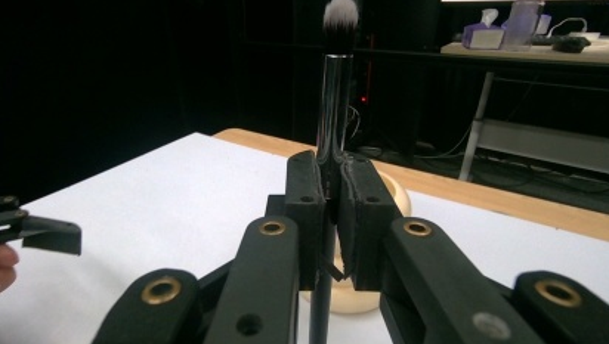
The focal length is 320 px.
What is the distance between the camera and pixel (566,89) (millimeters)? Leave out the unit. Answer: 1334
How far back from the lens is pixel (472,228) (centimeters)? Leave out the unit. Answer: 36.7
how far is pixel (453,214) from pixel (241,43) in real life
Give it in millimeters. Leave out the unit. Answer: 1273
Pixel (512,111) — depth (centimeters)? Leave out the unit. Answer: 148.5
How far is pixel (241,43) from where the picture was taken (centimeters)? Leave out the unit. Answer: 140.6
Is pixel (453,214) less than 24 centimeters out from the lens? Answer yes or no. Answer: No.
